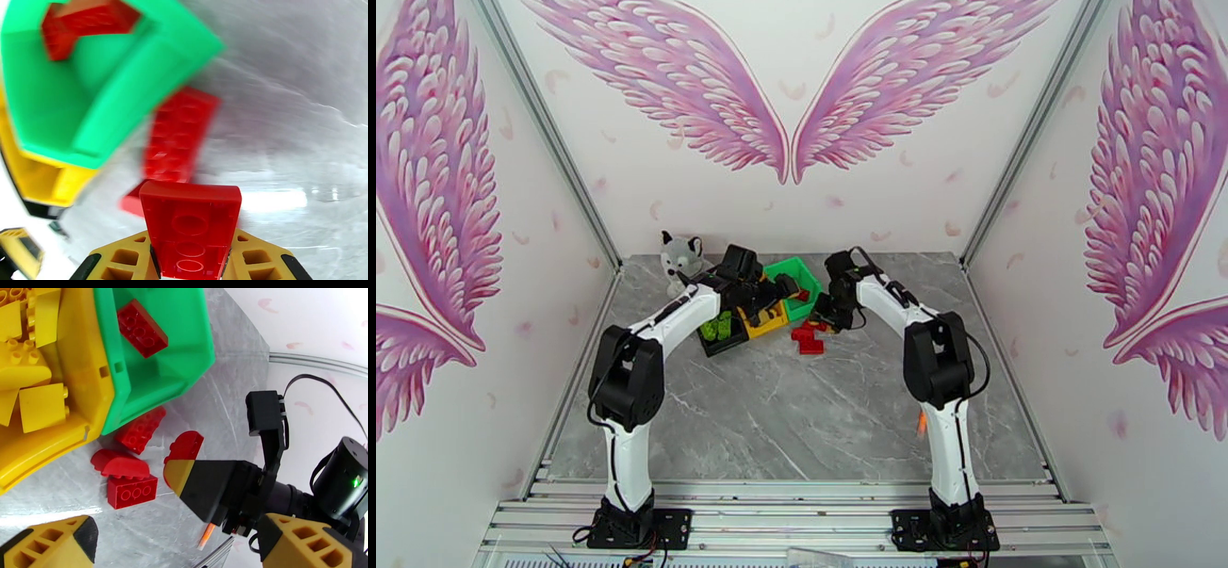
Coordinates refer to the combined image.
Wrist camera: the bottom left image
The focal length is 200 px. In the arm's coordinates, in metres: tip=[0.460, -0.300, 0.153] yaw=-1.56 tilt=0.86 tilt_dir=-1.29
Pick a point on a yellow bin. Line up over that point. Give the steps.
Yellow bin: at (87, 375)
Spot straight below the gripper: (77, 454)
Error right in the image ≈ -0.008 m (measured parallel to the ground, though from here the point appears right of the landing spot)
Error up in the image ≈ 0.076 m
Image right, in the arm's axes = (cos(yaw), sin(yaw)) = (cos(-1.56), sin(-1.56)) = (0.011, -1.000)
Image up, in the arm's axes = (-sin(yaw), cos(yaw)) = (1.000, 0.011)
Move = error right * image right + error up * image up = -0.008 * (0.011, -1.000) + 0.076 * (1.000, 0.011) = (0.076, 0.009) m
Goal = tip + move = (0.460, -0.300) + (0.076, 0.009) = (0.536, -0.291) m
Length of the move = sqrt(0.076^2 + 0.009^2) = 0.077 m
Lined up to begin with (within 0.02 m)? 0.077 >= 0.02, so no
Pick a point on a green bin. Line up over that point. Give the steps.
Green bin: at (179, 348)
Spot straight below the gripper: (77, 454)
Error right in the image ≈ 0.108 m
Error up in the image ≈ 0.107 m
Image right, in the arm's axes = (cos(yaw), sin(yaw)) = (cos(-1.56), sin(-1.56)) = (0.011, -1.000)
Image up, in the arm's axes = (-sin(yaw), cos(yaw)) = (1.000, 0.011)
Move = error right * image right + error up * image up = 0.108 * (0.011, -1.000) + 0.107 * (1.000, 0.011) = (0.108, -0.107) m
Goal = tip + move = (0.460, -0.300) + (0.108, -0.107) = (0.568, -0.407) m
Length of the move = sqrt(0.108^2 + (-0.107)^2) = 0.152 m
Lined up to begin with (within 0.02 m)? 0.152 >= 0.02, so no
